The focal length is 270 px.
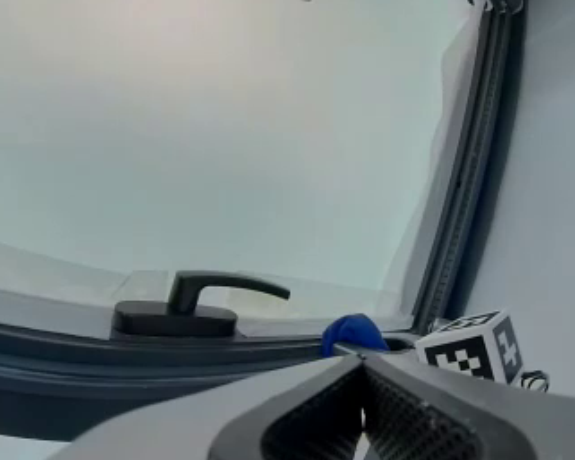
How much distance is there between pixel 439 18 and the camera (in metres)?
0.363

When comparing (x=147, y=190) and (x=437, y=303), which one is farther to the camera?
(x=437, y=303)

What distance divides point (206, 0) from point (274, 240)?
26.8cm

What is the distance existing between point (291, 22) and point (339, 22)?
0.234 ft

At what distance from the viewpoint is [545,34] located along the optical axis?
32.0 centimetres

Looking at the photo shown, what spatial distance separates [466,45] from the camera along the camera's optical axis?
0.392 metres

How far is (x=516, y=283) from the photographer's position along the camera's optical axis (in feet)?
1.115

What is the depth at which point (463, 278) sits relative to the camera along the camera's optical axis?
41.1 centimetres

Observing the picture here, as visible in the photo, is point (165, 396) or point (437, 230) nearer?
point (165, 396)

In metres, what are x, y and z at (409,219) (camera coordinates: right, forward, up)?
(0.205, 0.427, 0.018)

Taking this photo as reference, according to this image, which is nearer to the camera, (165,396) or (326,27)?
(165,396)

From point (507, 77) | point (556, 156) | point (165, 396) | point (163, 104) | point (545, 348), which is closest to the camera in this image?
point (165, 396)

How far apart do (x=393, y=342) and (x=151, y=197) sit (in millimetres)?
307

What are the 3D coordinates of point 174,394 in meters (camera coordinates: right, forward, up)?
(-0.102, 0.215, -0.139)

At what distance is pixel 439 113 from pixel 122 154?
1.547 feet

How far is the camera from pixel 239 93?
26.6cm

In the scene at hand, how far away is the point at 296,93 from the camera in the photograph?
29.3 centimetres

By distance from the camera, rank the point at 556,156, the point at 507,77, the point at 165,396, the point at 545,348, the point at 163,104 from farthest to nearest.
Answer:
the point at 507,77, the point at 556,156, the point at 545,348, the point at 163,104, the point at 165,396

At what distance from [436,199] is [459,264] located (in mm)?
125

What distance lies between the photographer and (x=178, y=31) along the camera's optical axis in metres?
0.225

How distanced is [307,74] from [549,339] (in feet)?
1.705

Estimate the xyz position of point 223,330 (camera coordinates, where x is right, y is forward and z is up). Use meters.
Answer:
(-0.068, 0.277, -0.102)

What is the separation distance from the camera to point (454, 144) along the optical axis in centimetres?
41.4
